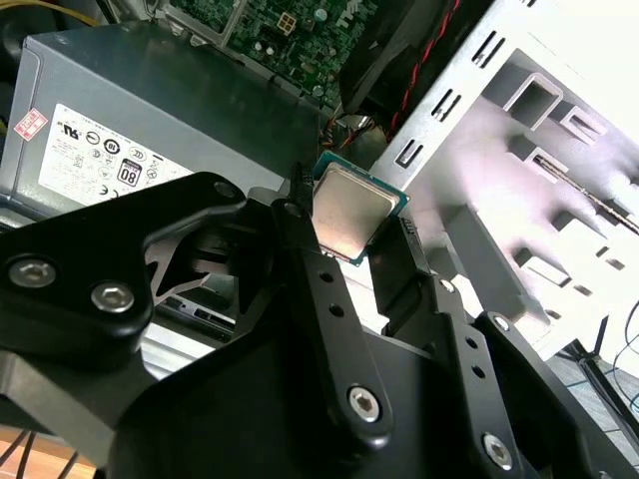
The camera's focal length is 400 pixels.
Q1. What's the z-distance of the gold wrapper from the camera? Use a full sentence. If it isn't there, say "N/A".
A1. N/A

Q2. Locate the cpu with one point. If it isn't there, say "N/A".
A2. (349, 215)

